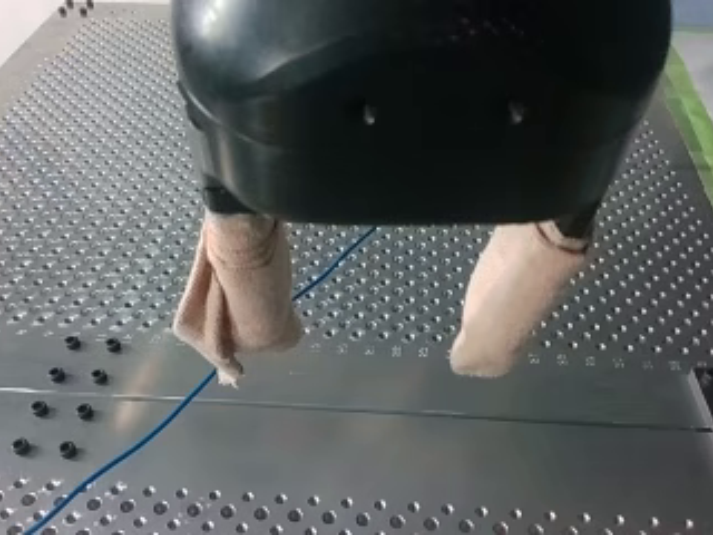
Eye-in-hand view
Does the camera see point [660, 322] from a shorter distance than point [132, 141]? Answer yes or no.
Yes
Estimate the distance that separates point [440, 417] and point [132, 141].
17.9 inches
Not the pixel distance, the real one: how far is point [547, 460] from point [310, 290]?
8.7 inches
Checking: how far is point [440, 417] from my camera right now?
17.7 inches
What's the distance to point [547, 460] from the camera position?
16.8 inches
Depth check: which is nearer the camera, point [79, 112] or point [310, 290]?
Point [310, 290]
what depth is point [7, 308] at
20.5 inches
